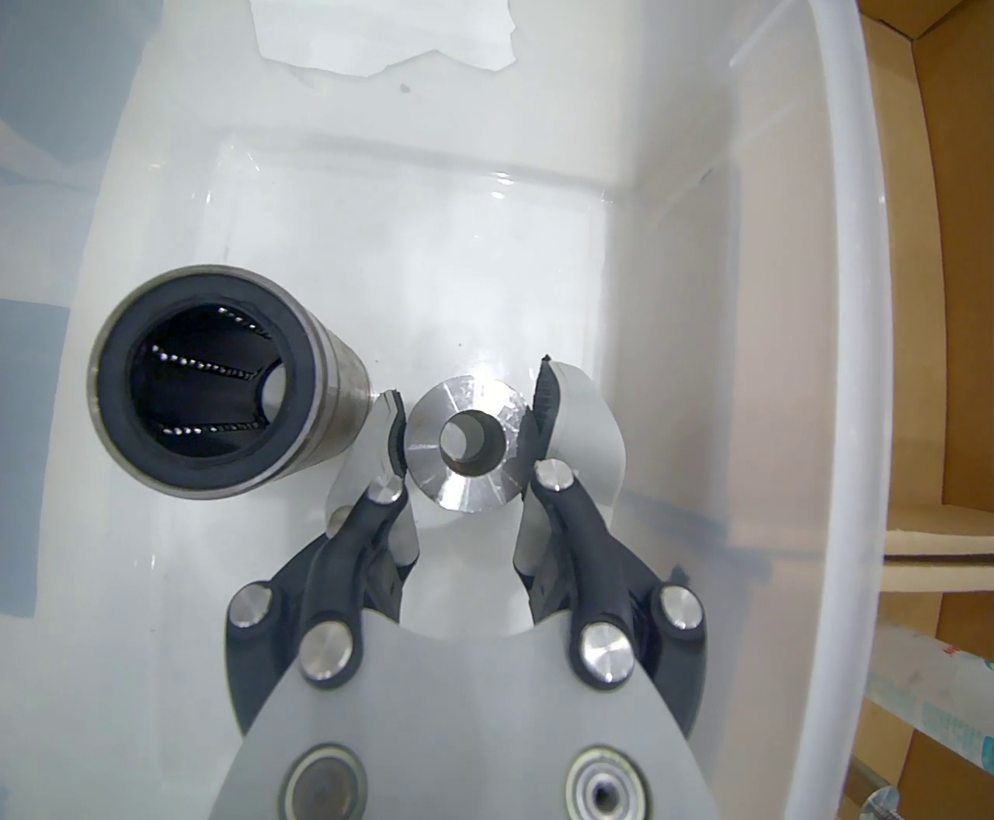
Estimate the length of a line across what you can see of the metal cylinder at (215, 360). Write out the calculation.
Physical size ~ 5.1 cm
Edge pixels: (178, 268), (264, 482)
Size in pixels = sqrt((264 - 178)**2 + (482 - 268)**2) = 231 px
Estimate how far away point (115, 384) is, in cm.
7.6
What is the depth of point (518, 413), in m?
0.110
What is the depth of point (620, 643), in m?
0.056
